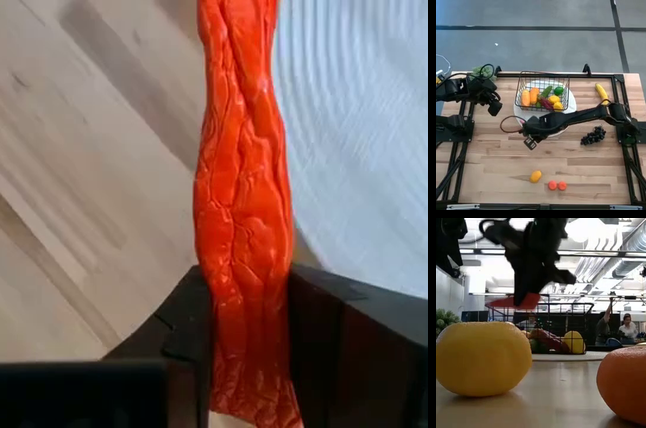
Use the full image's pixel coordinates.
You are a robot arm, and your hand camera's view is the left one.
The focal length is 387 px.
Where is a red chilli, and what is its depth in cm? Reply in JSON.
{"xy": [241, 203], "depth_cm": 8.8}
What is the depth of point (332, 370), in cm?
6.4
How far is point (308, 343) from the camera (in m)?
0.075
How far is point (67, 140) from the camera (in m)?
0.209
